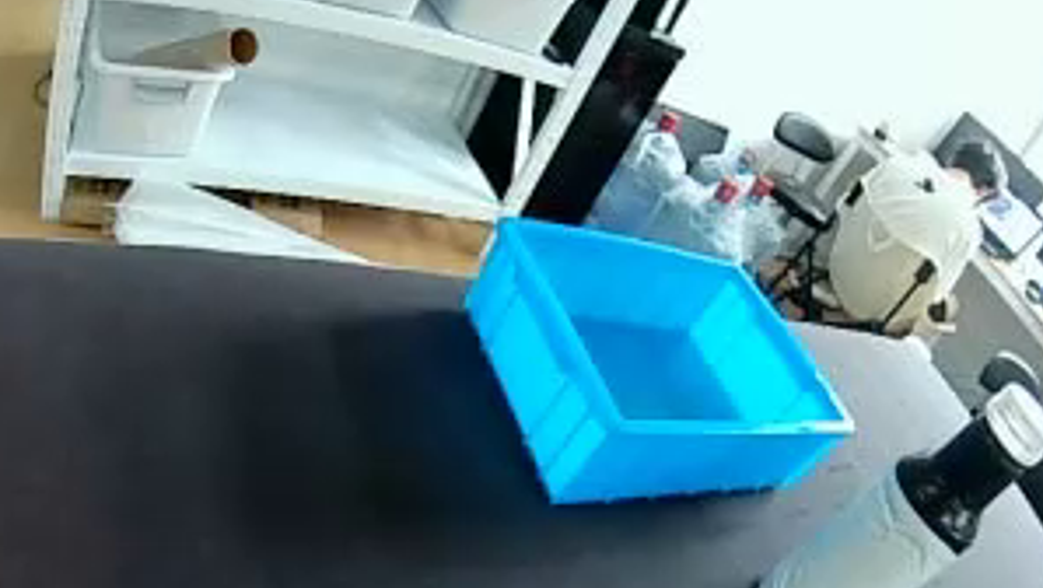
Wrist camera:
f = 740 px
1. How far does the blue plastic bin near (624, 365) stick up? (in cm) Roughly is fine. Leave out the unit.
7
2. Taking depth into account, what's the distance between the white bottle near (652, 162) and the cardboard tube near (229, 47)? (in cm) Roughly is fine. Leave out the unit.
125
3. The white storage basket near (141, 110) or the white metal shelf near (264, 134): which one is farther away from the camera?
white metal shelf
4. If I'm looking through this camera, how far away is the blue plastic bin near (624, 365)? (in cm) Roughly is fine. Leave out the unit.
51
